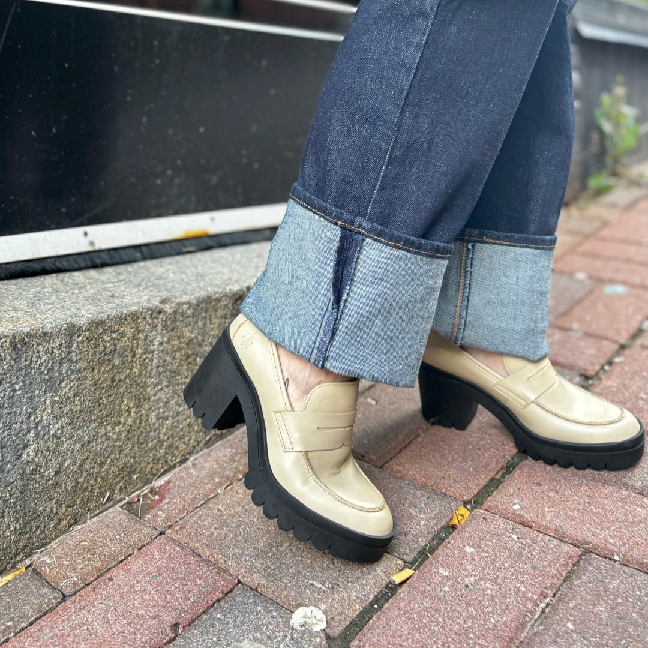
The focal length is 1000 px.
camera range to the light wash denim cuff at (348, 294) (centimeters)	82.8
the brick paver at (280, 560) depth (centimeters)	86.6
depth of the cream leather loafer at (293, 445) (centimeters)	86.5
